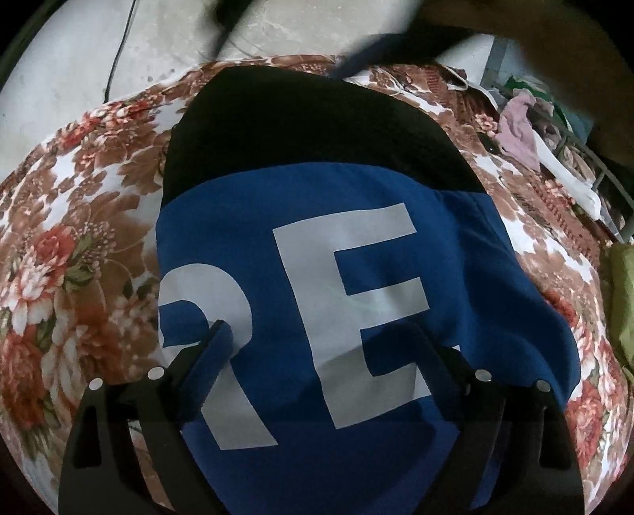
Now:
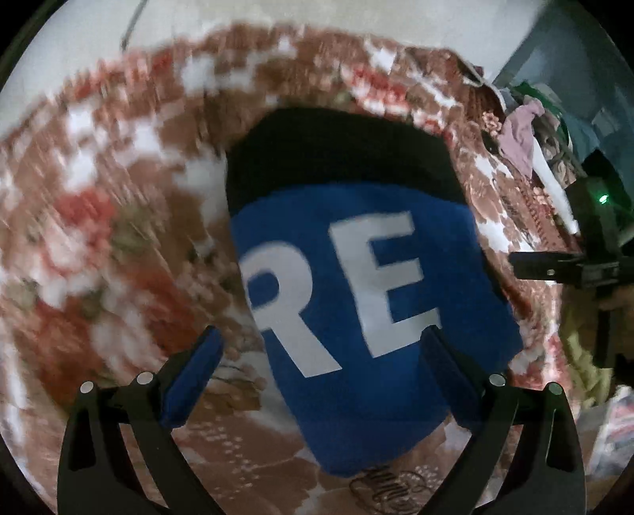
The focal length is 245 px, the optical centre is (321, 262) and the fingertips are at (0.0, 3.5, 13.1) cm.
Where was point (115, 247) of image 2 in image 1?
[66, 278]
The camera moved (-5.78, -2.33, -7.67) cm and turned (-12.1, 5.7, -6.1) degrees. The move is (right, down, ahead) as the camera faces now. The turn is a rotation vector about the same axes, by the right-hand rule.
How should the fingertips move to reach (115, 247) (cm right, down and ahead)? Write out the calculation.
Match in image 1: (66, 278)
Lens distortion: too large to triangulate
Depth ~ 19.9 cm
Right of the camera ~ -22.8 cm
Down from the camera ~ -1.7 cm
From the fingertips = (right, down, depth) - fingertips = (-22.8, -1.7, 19.9) - (0.0, 3.5, 13.1) = (-22.8, -5.2, 6.8) cm
Is that point where the fingertips would close? no
